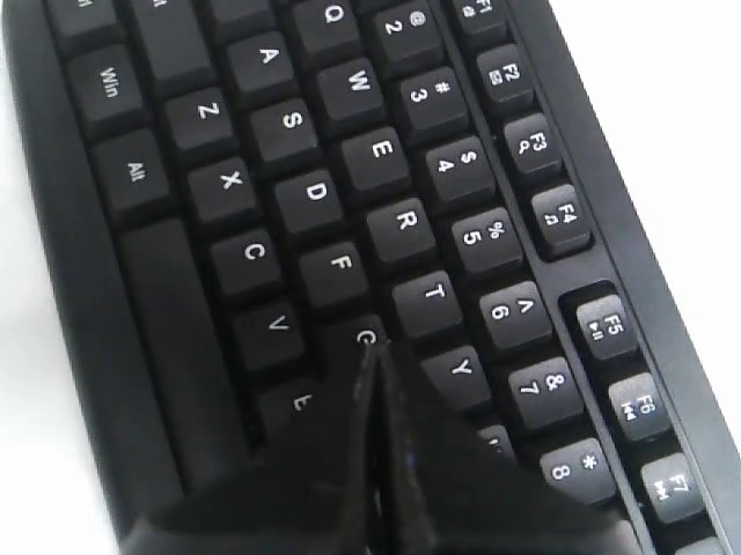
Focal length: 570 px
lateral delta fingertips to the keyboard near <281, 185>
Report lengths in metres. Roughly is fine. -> 0.02 left
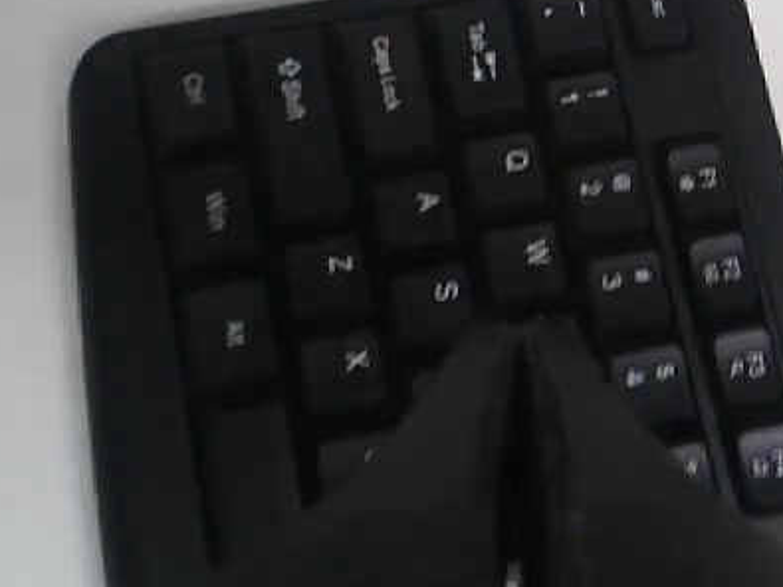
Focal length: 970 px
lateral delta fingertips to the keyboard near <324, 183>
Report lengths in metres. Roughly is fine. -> 0.04 left
